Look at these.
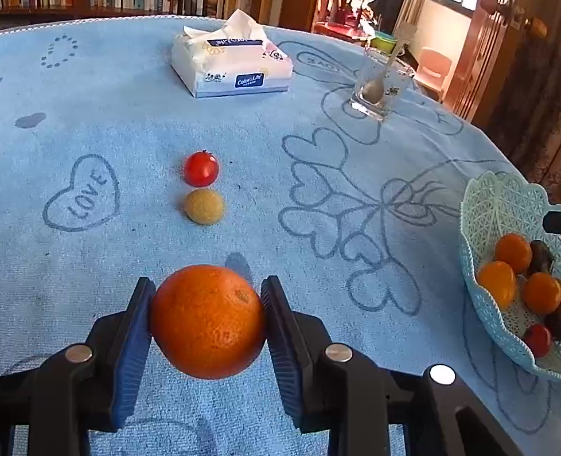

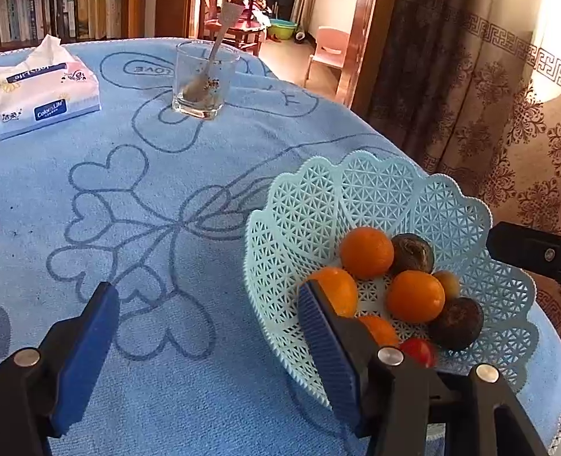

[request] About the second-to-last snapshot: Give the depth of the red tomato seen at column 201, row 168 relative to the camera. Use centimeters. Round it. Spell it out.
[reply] twenty-six centimetres
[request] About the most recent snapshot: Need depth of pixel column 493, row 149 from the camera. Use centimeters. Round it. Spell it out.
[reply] eighty-three centimetres
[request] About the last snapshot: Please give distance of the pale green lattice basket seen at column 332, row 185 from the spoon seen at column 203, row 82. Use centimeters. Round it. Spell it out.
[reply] nineteen centimetres
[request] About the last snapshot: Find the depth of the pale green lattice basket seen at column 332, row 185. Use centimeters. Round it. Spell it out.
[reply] twenty-seven centimetres
